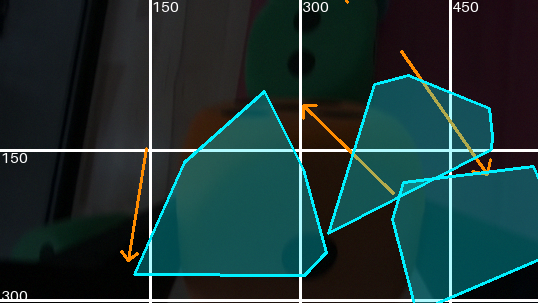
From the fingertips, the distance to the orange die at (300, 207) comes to 3.0 cm.
